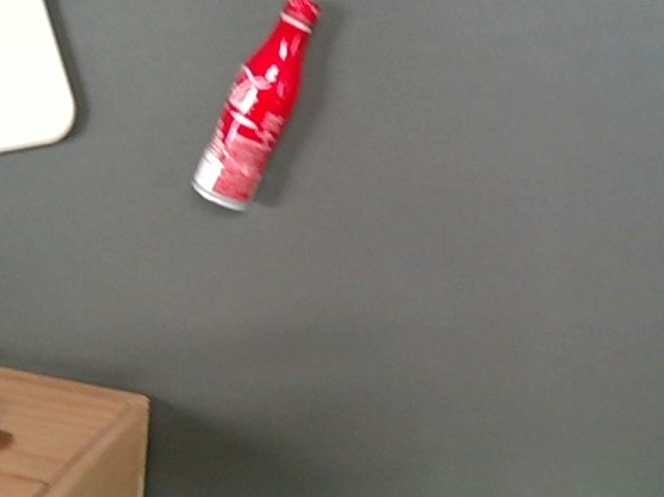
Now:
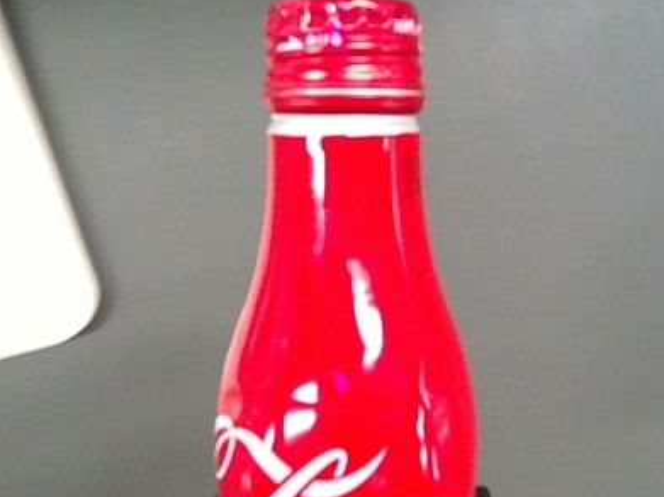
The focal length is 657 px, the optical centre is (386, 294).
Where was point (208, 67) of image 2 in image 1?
out of view
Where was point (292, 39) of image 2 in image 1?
moved
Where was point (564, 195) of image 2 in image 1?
[437, 59]
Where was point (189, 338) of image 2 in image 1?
[138, 154]
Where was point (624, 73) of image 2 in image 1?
out of view
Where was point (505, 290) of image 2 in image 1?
[385, 136]
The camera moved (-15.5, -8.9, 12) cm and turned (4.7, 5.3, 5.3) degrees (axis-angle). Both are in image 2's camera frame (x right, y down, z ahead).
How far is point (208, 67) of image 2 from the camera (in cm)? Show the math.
Match in image 1: out of view, so can't triangulate
Depth ≈ 43.5 cm
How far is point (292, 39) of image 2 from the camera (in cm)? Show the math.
Match in image 1: it moved, so can't triangulate
Depth ≈ 9.9 cm
